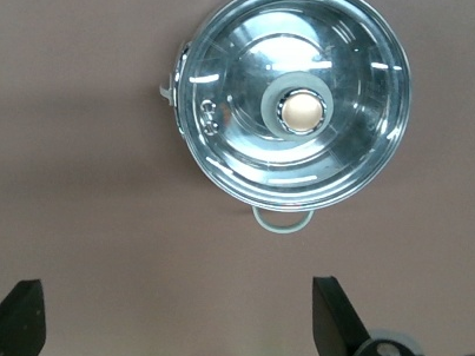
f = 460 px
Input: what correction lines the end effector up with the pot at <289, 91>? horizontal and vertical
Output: 8.9 centimeters to the right and 5.5 centimeters up
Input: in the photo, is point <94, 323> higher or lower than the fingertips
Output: lower
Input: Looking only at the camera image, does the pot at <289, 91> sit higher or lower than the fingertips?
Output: higher
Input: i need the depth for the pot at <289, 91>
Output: about 43.2 centimeters
